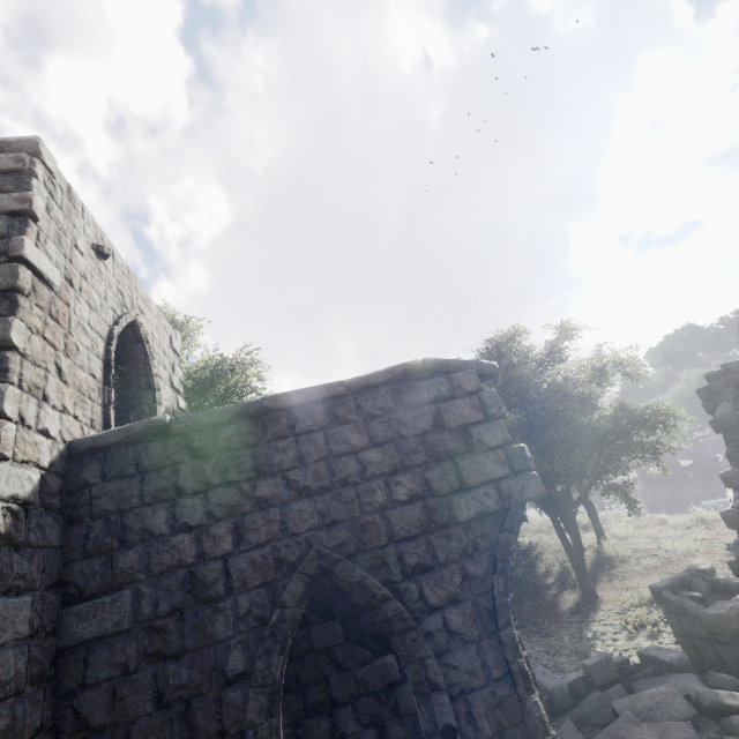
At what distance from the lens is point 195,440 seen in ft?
16.4

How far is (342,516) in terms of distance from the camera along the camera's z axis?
475 centimetres

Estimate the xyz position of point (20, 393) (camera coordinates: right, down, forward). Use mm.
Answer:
(-3918, 266, 4145)

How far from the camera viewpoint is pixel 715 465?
43219 millimetres

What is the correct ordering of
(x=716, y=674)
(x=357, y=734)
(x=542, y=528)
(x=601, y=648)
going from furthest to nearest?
(x=542, y=528) → (x=601, y=648) → (x=716, y=674) → (x=357, y=734)

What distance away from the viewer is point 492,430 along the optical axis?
541cm

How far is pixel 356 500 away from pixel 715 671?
26.5 feet

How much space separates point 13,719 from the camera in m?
3.25

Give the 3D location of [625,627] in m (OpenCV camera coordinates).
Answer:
(7.71, 7.78, 11.14)

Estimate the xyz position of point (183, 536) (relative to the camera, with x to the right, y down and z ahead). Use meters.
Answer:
(-2.26, 2.02, 4.48)

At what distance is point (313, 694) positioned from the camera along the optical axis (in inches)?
244

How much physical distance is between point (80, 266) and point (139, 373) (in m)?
2.56

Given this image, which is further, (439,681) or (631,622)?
(631,622)

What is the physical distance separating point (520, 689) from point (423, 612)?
4.12 feet

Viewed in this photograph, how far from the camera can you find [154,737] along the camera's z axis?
370 cm

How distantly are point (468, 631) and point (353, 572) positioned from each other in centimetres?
150

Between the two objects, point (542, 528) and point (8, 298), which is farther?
point (542, 528)

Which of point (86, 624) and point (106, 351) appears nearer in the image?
point (86, 624)

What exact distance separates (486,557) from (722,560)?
14785 millimetres

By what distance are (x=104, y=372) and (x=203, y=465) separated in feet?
9.22

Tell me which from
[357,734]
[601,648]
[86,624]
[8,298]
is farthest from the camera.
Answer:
[601,648]

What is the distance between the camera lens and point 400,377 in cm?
565

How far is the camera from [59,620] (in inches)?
157
